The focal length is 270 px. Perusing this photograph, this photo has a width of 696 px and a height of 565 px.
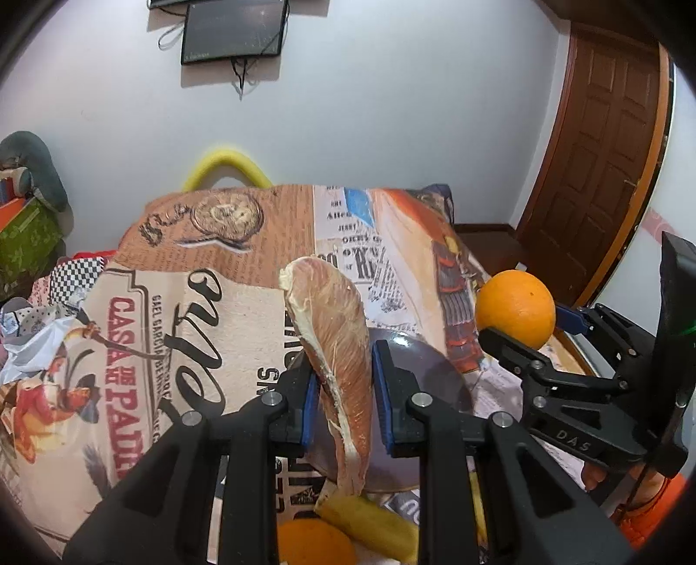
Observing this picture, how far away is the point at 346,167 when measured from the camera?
1.217 metres

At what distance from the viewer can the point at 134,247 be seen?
30.5cm

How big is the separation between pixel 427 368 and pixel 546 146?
210.0cm

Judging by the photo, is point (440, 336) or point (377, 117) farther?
point (377, 117)

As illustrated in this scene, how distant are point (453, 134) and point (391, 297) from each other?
133.9cm

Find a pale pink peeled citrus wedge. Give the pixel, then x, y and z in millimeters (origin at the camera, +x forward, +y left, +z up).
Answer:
[339, 348], at (93, 3, -24)

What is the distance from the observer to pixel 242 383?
242 mm

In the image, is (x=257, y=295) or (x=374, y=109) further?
(x=374, y=109)

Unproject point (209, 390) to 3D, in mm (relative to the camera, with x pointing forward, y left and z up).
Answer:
(224, 139, -110)

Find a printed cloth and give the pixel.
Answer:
[196,304]

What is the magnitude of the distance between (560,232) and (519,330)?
79.08 inches

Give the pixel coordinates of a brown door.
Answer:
[609,174]

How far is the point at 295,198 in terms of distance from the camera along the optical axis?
49.1 centimetres

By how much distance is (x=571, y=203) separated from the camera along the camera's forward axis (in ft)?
4.407

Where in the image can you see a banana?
[370, 526]

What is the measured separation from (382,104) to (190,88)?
85.8 centimetres

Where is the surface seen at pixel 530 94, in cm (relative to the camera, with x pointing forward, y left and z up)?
(116.8, -124.9, 127.9)

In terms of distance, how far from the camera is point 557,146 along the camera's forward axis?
51.84 inches

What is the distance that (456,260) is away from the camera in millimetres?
446

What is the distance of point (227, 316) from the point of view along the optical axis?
0.965ft

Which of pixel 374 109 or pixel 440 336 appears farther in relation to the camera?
pixel 374 109
